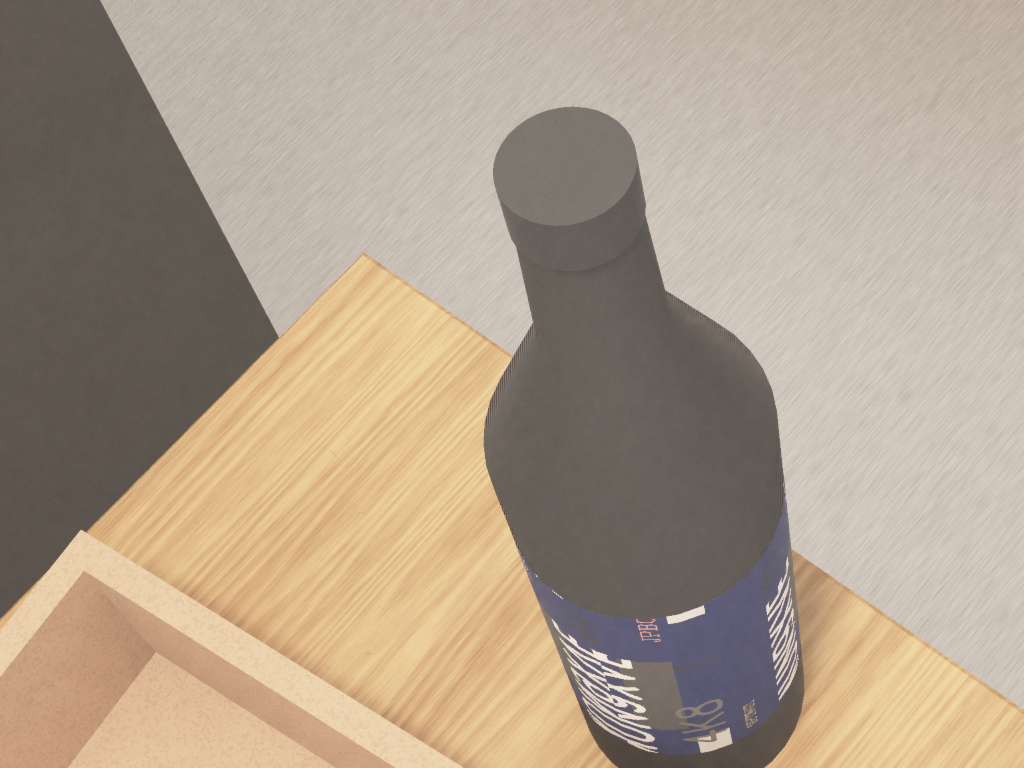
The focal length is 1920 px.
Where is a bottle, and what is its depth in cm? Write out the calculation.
Position in the image: (640, 470)
Opposite edges: (485, 456), (777, 425)
Size in pixels = sqrt((777 - 485)**2 + (456 - 425)**2) = 294 px
True size ~ 7.4 cm
Distance from the camera = focal length * true size / size in pixels = 1920 * 7.4 / 294 = 48.3 cm
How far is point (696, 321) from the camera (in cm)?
46.4
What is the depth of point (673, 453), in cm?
45.8
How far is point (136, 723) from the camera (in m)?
0.68
